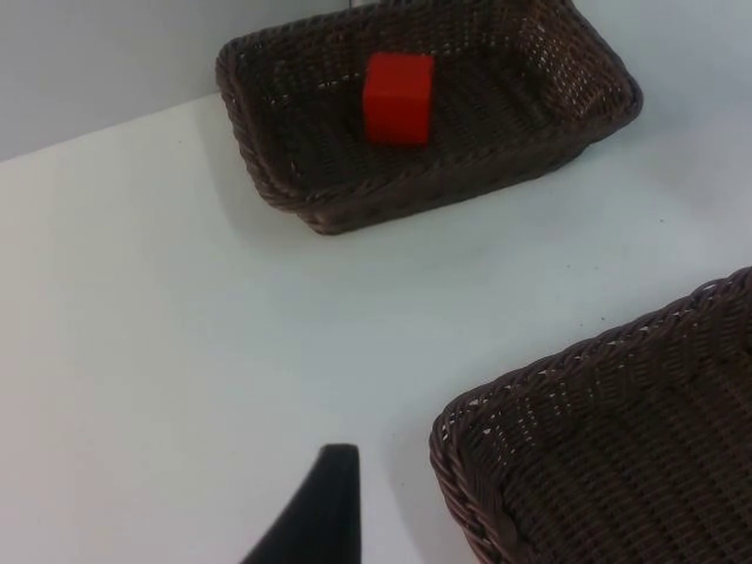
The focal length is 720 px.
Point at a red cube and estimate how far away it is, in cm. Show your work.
Location: (398, 96)
Edge pixels: (394, 145), (399, 53)
Size in the image = sqrt((399 - 394)**2 + (145 - 53)**2) = 92 px
True size ~ 6.9 cm
Depth = focal length * true size / size in the image = 720 * 6.9 / 92 = 54.0 cm
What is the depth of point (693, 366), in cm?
46.4
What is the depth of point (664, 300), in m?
0.516
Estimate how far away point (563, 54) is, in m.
0.595
